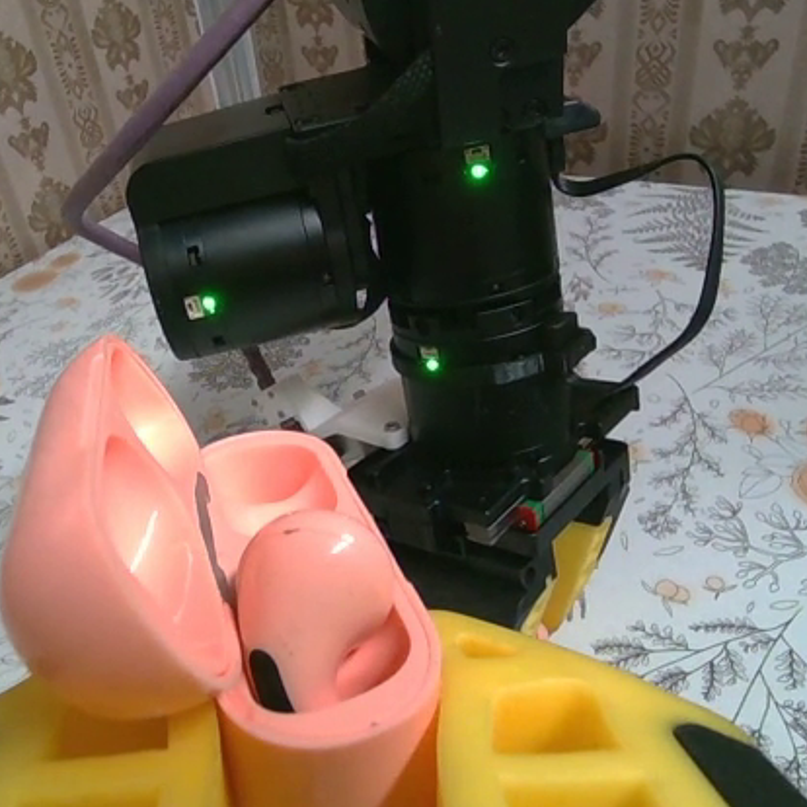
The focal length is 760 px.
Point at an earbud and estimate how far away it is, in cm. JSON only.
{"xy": [316, 576], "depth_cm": 6.7}
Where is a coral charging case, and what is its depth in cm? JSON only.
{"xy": [117, 614], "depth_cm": 5.5}
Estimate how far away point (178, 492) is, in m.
0.085
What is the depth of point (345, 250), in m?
0.221
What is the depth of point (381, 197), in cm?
23.1
